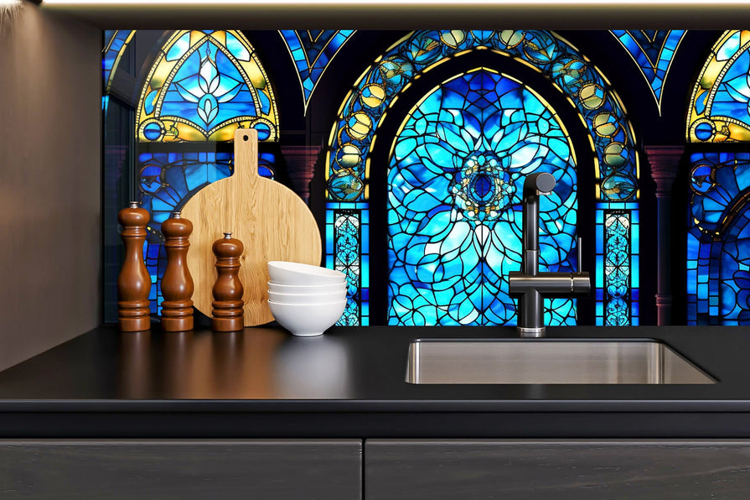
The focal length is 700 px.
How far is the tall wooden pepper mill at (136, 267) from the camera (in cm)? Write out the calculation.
Edges: (134, 202), (133, 332)
Physical size: about 30.7 cm
Size in pixels = sqrt((134 - 133)^2 + (332 - 202)^2) = 130 px
Distance = focal length * physical size / size in pixels = 700 * 30.7 / 130 = 165.3 cm
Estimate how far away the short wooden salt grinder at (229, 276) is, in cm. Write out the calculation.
Edges: (227, 232), (227, 332)
Physical size: about 23.9 cm
Size in pixels = 332 - 232 = 100 px
Distance = focal length * physical size / size in pixels = 700 * 23.9 / 100 = 167.3 cm
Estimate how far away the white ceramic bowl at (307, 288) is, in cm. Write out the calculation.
Edges: (267, 288), (346, 287)
Physical size: about 17.9 cm
Size in pixels = sqrt((346 - 267)^2 + (288 - 287)^2) = 79 px
Distance = focal length * physical size / size in pixels = 700 * 17.9 / 79 = 158.6 cm
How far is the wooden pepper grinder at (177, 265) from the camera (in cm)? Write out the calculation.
Edges: (178, 212), (177, 332)
Physical size: about 28.4 cm
Size in pixels = sqrt((178 - 177)^2 + (332 - 212)^2) = 120 px
Distance = focal length * physical size / size in pixels = 700 * 28.4 / 120 = 165.7 cm
